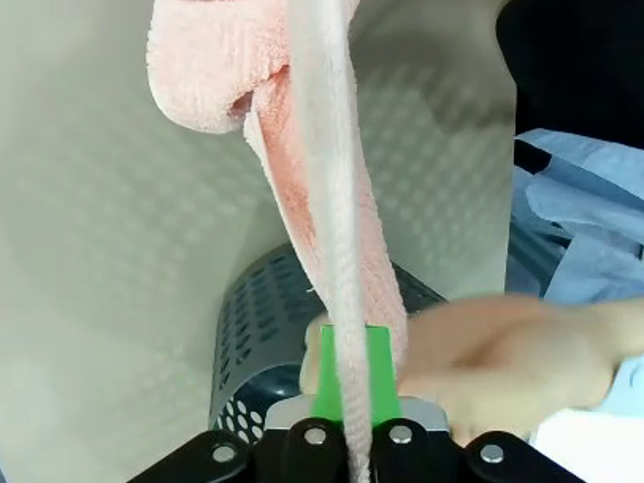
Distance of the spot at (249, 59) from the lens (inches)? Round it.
Roughly 14 inches
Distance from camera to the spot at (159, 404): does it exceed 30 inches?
No
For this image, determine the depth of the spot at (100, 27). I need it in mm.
Roughly 427 millimetres
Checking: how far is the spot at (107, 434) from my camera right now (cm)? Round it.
Roughly 57 centimetres
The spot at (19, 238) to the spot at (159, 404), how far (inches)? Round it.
Roughly 9 inches
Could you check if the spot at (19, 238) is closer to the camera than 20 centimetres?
No
